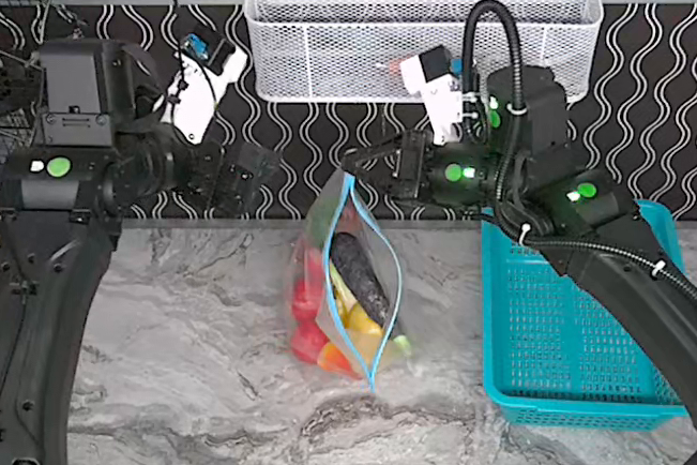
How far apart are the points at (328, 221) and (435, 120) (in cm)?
14.3
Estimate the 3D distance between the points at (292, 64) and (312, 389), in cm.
40.6
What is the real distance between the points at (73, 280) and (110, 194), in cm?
6.9
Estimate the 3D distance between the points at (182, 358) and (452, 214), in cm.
49.5
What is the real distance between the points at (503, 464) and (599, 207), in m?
0.432
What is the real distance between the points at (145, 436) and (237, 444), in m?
0.118
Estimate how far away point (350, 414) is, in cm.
102.2
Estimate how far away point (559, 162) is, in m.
0.685
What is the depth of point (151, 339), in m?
1.102
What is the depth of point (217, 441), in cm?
99.7
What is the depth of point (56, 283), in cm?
51.7
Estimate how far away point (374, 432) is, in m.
1.008
